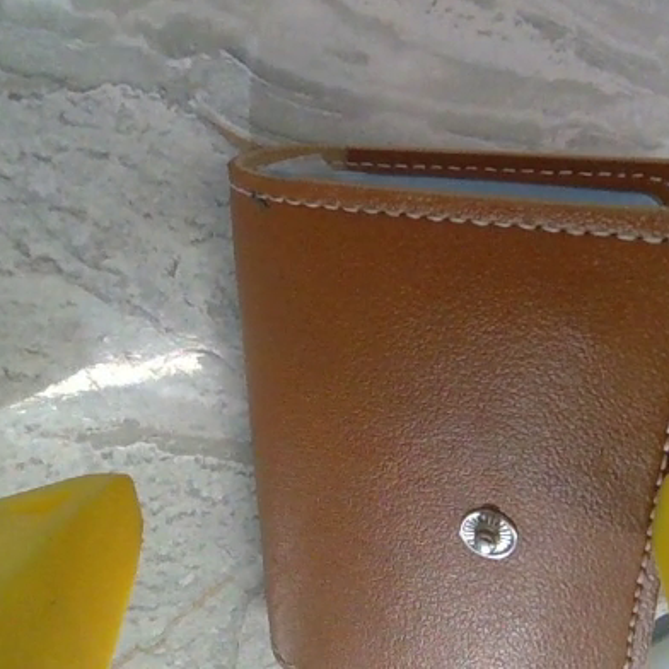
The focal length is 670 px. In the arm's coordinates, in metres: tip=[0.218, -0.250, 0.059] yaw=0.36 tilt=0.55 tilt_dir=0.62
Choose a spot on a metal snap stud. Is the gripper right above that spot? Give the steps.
Metal snap stud: pixel (485, 531)
Spot straight below the gripper: (348, 458)
Error right in the picture ≈ 0.015 m
Error up in the picture ≈ -0.010 m
Picture right, in the arm's axes = (cos(yaw), sin(yaw)) = (cos(0.36), sin(0.36)) = (0.936, 0.352)
Picture up, in the arm's axes = (-sin(yaw), cos(yaw)) = (-0.352, 0.936)
Move = error right × picture right + error up × picture up = 0.015 × (0.936, 0.352) + (-0.010) × (-0.352, 0.936) = (0.018, -0.004) m
Target = tip + move = (0.218, -0.250) + (0.018, -0.004) = (0.236, -0.254) m
Length of the move = √(0.018² + (-0.004)²) = 0.018 m
Lined up (within 0.02 m)? 0.018 < 0.02, so yes
